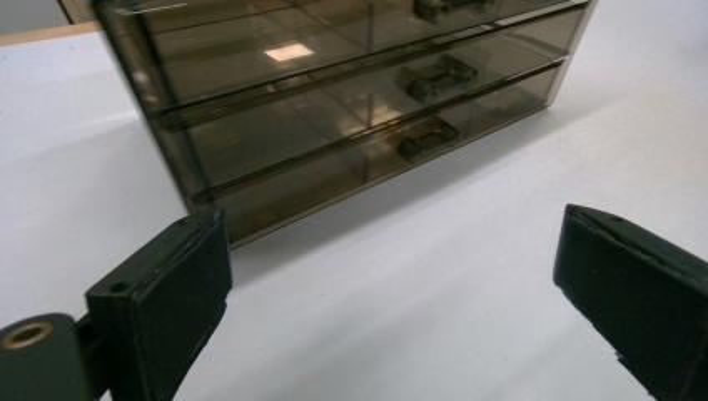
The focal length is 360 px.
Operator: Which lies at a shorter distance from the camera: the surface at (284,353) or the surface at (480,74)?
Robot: The surface at (284,353)
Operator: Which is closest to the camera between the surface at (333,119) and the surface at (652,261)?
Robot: The surface at (652,261)
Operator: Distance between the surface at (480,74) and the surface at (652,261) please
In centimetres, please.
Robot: Approx. 13.7 cm
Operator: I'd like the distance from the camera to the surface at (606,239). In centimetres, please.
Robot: Approx. 7.7 cm
